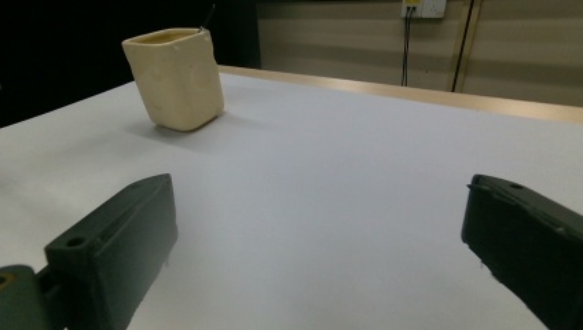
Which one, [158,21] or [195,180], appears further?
[158,21]

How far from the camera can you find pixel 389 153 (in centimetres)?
29.7

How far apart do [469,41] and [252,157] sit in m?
1.310

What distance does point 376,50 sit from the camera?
142.7cm

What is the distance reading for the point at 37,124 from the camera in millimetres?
449

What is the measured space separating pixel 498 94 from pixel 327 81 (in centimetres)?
112.6

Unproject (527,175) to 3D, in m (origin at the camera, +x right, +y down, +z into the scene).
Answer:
(0.199, 0.009, 0.250)

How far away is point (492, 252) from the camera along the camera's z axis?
0.080 metres

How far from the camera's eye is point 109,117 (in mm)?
445

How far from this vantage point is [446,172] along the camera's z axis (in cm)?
26.4

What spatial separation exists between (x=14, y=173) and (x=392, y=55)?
1426mm

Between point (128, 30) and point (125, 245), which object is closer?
point (125, 245)

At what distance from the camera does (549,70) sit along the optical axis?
3.792 ft

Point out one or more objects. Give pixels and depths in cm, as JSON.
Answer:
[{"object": "cup", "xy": [178, 79], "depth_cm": 33.5}]

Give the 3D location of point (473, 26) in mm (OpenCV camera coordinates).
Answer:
(741, -559, 1203)

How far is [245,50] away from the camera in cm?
137.1

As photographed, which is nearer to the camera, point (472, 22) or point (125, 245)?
point (125, 245)
